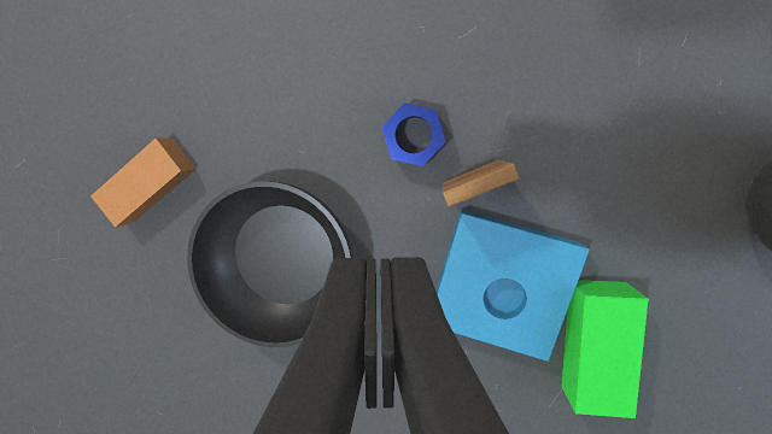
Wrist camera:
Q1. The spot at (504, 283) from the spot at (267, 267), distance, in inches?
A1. 6

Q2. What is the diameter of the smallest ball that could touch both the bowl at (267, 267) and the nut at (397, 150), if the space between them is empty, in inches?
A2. 2

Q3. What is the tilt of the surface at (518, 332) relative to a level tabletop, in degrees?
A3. 0

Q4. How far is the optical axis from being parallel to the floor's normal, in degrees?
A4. 12

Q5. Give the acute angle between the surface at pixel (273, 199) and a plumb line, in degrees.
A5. 48

